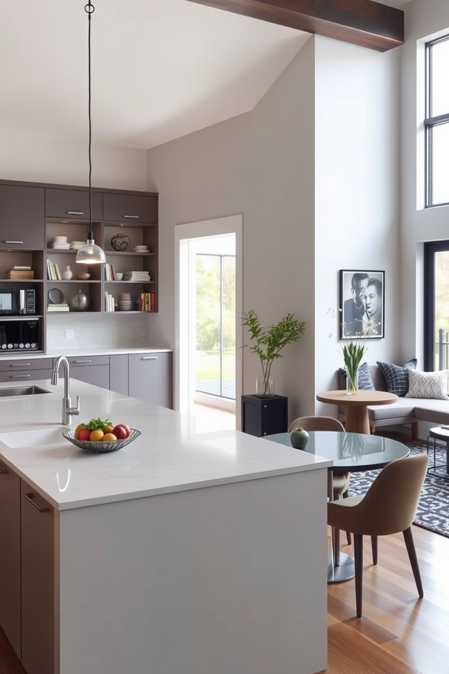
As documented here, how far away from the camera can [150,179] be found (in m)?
8.55

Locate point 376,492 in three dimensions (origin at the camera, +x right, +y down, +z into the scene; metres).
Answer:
(0.67, 0.69, 3.02)

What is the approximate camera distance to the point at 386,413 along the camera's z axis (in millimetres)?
6083

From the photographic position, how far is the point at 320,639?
8.59 ft

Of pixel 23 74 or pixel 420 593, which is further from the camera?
pixel 23 74

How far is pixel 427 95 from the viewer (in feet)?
21.8

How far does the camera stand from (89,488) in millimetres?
2166

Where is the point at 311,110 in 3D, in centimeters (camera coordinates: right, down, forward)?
(78, -204, 603)

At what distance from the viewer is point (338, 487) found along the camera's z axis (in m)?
3.62

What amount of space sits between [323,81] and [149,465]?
4.68 m

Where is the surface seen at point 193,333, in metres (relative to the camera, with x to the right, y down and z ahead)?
(-0.37, -0.04, 8.11)

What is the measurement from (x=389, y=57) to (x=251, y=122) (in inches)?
59.2

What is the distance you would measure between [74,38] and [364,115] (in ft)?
9.04

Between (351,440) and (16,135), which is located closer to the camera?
(351,440)

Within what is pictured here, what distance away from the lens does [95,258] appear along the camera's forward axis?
376 cm

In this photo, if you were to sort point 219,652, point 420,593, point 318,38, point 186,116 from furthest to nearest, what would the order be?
point 186,116, point 318,38, point 420,593, point 219,652

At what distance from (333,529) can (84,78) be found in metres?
4.93

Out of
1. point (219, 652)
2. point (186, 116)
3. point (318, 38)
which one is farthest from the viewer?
point (186, 116)

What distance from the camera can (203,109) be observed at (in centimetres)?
705

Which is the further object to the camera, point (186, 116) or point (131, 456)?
point (186, 116)

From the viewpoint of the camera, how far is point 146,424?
328 cm

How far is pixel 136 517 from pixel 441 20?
5852 millimetres

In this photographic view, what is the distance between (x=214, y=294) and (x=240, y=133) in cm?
282
